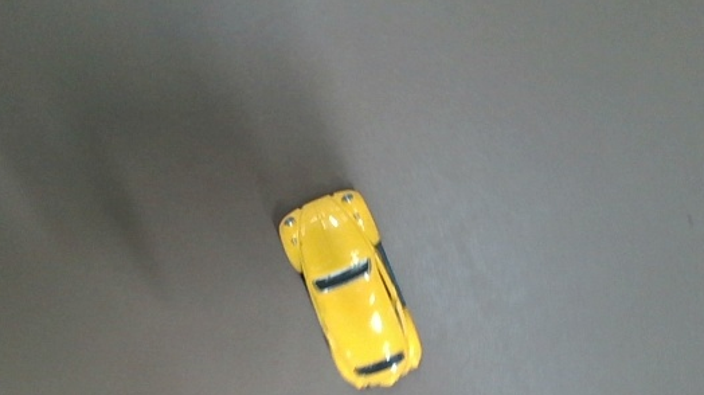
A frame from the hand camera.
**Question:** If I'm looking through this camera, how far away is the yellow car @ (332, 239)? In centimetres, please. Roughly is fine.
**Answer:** 24 centimetres

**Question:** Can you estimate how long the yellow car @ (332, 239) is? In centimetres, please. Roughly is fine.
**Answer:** 10 centimetres

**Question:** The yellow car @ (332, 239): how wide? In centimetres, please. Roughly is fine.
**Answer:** 4 centimetres

